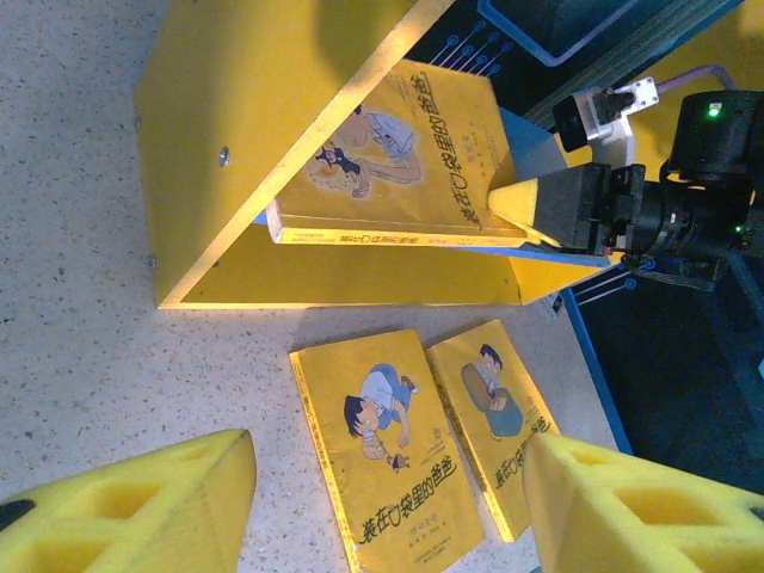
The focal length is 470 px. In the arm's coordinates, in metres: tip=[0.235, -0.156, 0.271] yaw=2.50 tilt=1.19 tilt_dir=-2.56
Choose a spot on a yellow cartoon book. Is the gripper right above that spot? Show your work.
Yellow cartoon book: pixel (388, 454)
Spot straight below the gripper: (86, 538)
Error right in the picture: about 0.210 m
Error up in the picture: about 0.080 m
Picture right, in the arm's axes = (cos(yaw), sin(yaw)) = (cos(2.50), sin(2.50)) = (-0.801, 0.598)
Picture up, in the arm's axes = (-sin(yaw), cos(yaw)) = (-0.598, -0.801)
Move = error right * picture right + error up * picture up = 0.210 * (-0.801, 0.598) + 0.080 * (-0.598, -0.801) = (-0.216, 0.061) m
Target = tip + move = (0.235, -0.156) + (-0.216, 0.061) = (0.019, -0.095) m
Distance to move = sqrt((-0.216)^2 + 0.061^2) = 0.224 m
Lined up (within 0.02 m)? 0.224 >= 0.02, so no
